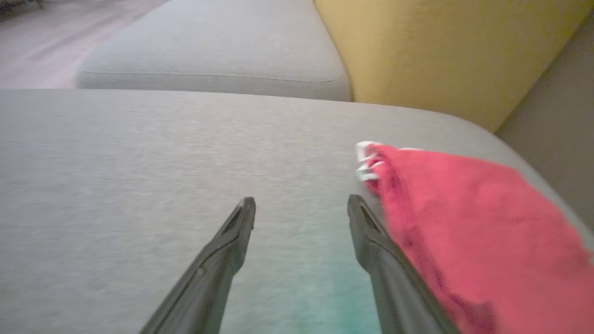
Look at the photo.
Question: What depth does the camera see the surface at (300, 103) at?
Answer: ~12.1 inches.

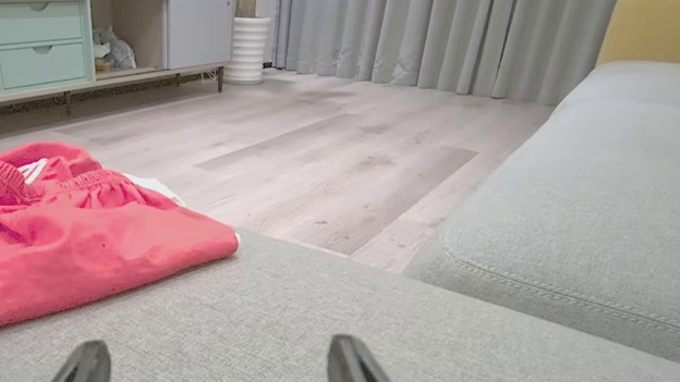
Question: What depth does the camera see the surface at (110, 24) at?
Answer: ~108.9 inches.

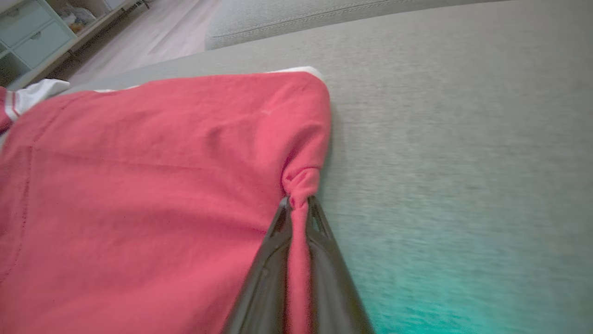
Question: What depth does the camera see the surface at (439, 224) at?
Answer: ~3.7 inches.

